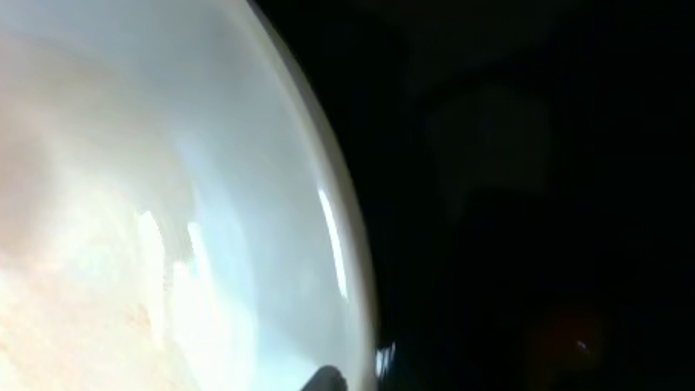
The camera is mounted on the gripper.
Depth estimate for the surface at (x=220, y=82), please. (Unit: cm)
Along the camera's viewing axis, the surface at (x=220, y=82) is 11.0 cm out.

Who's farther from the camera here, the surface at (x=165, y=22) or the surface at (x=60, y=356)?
Of the two, the surface at (x=165, y=22) and the surface at (x=60, y=356), the farther is the surface at (x=60, y=356).

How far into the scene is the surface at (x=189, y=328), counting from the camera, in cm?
The camera sees the surface at (x=189, y=328) at a depth of 12.6 cm.

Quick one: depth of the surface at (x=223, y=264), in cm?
The surface at (x=223, y=264) has a depth from the camera of 11.9 cm.

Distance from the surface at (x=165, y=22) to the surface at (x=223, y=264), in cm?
Measured in 3D, the distance from the surface at (x=223, y=264) to the surface at (x=165, y=22) is 5.5 cm.

